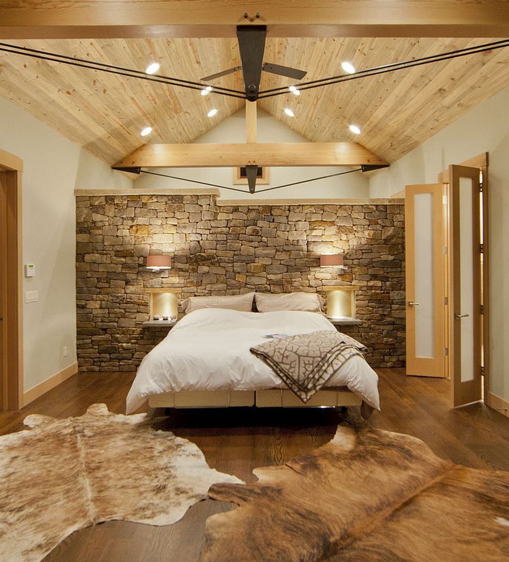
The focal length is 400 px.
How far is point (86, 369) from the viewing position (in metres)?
5.23

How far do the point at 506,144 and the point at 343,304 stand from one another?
8.97 ft

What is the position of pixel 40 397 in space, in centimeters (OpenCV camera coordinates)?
(-225, 123, 414)

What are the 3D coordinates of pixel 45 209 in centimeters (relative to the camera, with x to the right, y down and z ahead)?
(-233, -80, 438)

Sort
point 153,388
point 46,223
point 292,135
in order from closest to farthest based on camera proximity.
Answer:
point 153,388 → point 46,223 → point 292,135

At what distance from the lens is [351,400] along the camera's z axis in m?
3.40

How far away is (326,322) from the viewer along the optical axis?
4.58m

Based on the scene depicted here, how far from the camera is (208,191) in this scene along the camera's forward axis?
5.41 meters

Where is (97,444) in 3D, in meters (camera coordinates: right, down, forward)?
(-1.18, 1.24, 2.98)

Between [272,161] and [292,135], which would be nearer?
[272,161]

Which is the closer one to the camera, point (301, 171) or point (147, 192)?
point (147, 192)

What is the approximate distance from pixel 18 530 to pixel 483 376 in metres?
4.05

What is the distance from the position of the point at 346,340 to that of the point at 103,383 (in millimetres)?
2905

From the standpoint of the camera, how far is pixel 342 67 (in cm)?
404

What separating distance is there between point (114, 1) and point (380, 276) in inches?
173

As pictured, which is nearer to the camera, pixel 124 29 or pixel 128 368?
pixel 124 29

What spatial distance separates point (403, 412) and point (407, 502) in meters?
1.54

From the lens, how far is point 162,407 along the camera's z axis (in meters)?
3.73

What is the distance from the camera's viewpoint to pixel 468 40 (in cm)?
322

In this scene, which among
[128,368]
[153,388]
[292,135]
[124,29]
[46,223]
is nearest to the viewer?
[124,29]

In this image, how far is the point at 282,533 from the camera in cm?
196

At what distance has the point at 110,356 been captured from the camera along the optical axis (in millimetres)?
5277

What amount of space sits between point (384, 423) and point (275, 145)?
3892 millimetres
